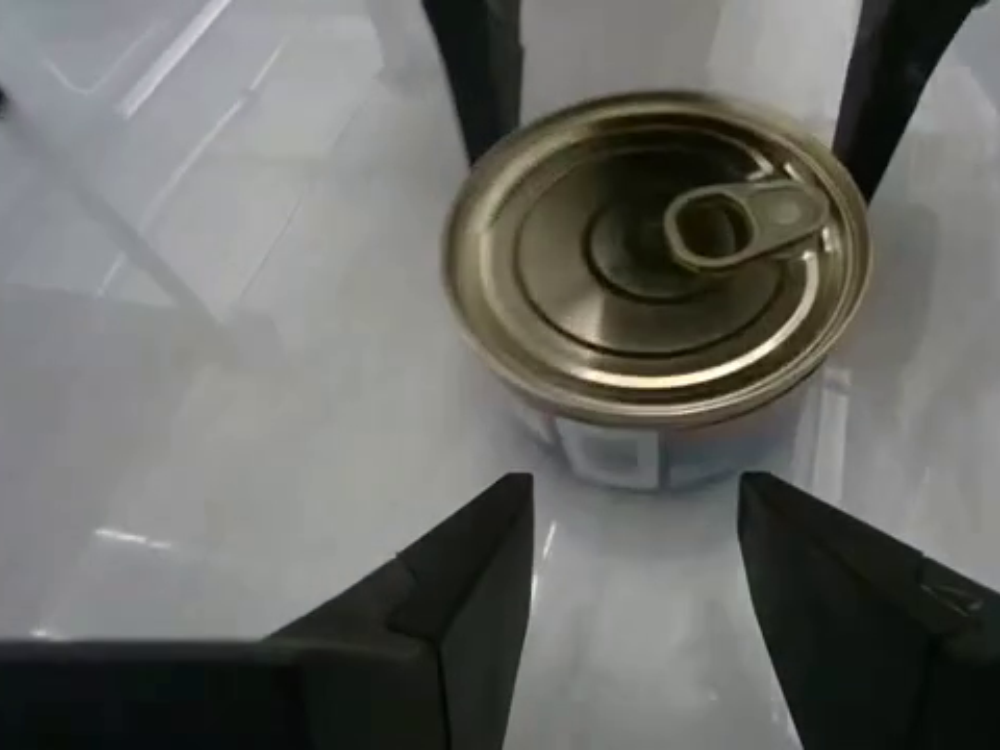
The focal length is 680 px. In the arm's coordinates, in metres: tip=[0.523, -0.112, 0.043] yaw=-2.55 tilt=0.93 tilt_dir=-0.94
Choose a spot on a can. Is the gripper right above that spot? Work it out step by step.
Can: pixel (657, 246)
Spot straight below the gripper: (637, 577)
Gap right in the picture ~ 0.006 m
Gap up in the picture ~ 0.049 m
Picture right, in the arm's axes = (cos(yaw), sin(yaw)) = (cos(-2.55), sin(-2.55)) = (-0.830, -0.558)
Picture up, in the arm's axes = (-sin(yaw), cos(yaw)) = (0.558, -0.830)
Move = gap right * picture right + gap up * picture up = 0.006 * (-0.830, -0.558) + 0.049 * (0.558, -0.830) = (0.022, -0.044) m
New position = tip + move = (0.523, -0.112) + (0.022, -0.044) = (0.545, -0.156) m
Distance to move = sqrt(0.022**2 + (-0.044)**2) = 0.049 m
Lined up (within 0.02 m)? 0.049 >= 0.02, so no
